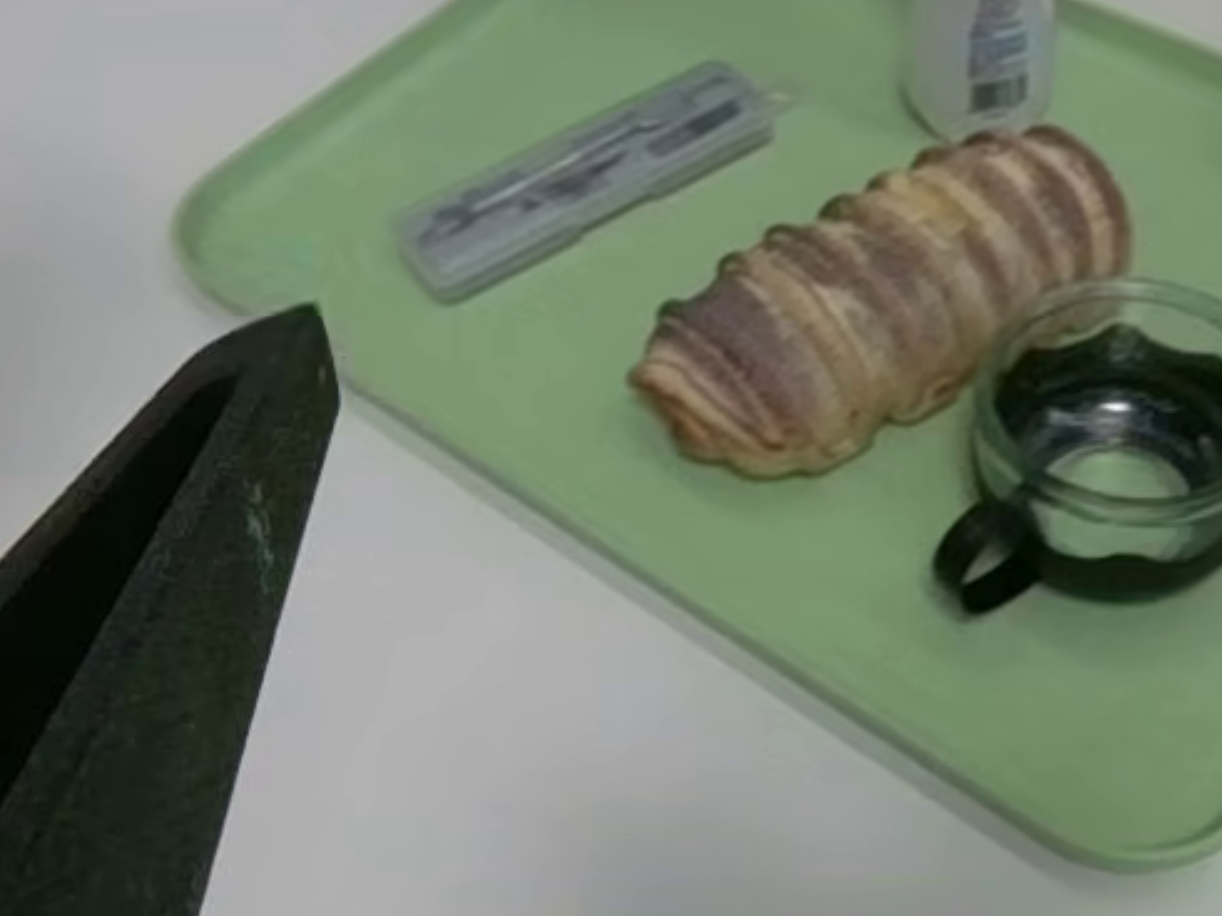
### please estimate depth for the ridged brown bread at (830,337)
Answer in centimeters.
Close to 42.2 cm.

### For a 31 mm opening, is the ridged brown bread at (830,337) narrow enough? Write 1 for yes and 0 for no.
0

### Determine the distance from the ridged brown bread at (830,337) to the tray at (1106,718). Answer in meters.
It comes to 0.119 m.

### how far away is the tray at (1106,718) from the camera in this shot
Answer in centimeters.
Its depth is about 39.3 cm.

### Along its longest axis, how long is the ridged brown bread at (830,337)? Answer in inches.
close to 5.7 in

